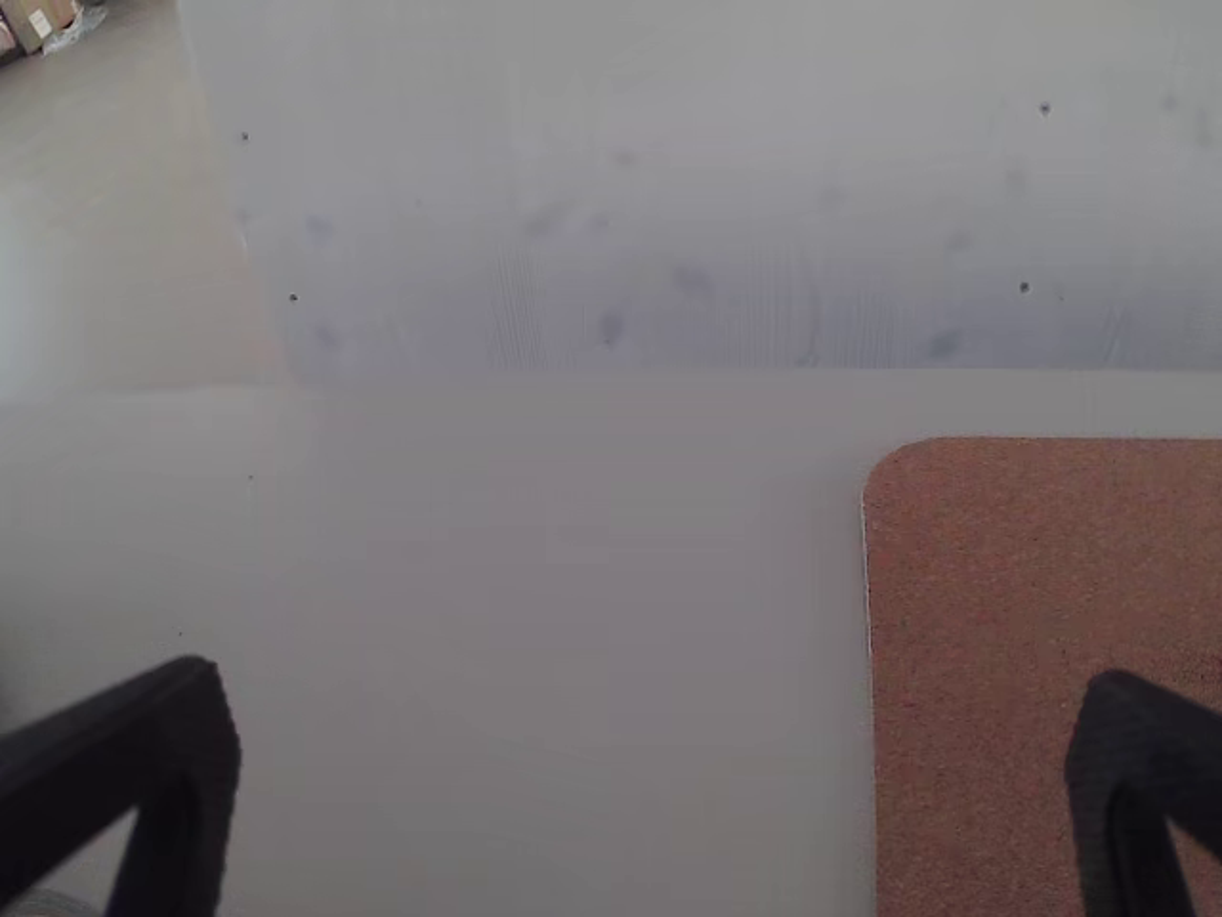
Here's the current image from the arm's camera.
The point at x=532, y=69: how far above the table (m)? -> 0.038 m
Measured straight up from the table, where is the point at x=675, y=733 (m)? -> 0.000 m
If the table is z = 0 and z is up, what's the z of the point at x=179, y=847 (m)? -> 0.214 m
